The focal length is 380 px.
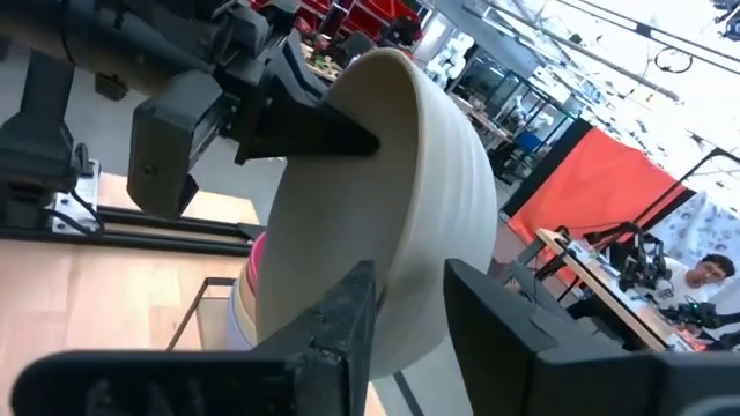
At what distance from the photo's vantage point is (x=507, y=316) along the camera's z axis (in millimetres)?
70

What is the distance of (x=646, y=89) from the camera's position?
13.667 feet

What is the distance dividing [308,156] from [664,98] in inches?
203.16

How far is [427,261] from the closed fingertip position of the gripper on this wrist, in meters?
0.007

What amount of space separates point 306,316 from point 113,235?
25.14 inches

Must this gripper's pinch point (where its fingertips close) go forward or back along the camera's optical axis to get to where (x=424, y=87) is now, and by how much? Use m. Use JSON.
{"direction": "forward", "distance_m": 0.020}

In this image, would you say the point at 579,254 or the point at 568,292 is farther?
the point at 568,292

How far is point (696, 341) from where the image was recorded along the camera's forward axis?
2.057m

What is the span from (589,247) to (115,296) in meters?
2.674

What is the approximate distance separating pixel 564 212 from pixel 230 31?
17.354 ft

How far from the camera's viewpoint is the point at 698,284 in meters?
2.527

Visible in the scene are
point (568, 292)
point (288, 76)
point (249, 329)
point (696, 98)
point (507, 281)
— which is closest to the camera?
point (288, 76)

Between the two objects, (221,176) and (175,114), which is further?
(221,176)

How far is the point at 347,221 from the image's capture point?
0.729 feet

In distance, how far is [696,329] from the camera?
2178 millimetres

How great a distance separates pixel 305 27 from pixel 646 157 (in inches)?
156.73

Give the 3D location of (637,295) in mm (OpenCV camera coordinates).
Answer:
(1663, 521, 2311)

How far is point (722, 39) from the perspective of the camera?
11.120 feet

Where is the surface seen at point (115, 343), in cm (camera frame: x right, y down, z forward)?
(-32.9, 16.9, 47.5)

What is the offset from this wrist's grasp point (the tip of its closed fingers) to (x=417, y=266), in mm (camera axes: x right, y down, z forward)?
(3, -3, 0)

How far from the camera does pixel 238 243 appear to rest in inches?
28.36

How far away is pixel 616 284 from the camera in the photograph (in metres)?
2.273

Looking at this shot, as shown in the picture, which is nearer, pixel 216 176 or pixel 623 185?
pixel 216 176

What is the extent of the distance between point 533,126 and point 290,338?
6190mm

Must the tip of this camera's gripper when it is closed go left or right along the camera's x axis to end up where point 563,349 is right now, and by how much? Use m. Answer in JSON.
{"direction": "right", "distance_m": 0.019}

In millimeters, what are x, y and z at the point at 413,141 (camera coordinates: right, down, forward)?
(22, -36, 193)

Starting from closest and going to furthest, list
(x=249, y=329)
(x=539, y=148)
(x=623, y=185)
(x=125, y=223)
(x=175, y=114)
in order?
(x=175, y=114) < (x=249, y=329) < (x=125, y=223) < (x=623, y=185) < (x=539, y=148)
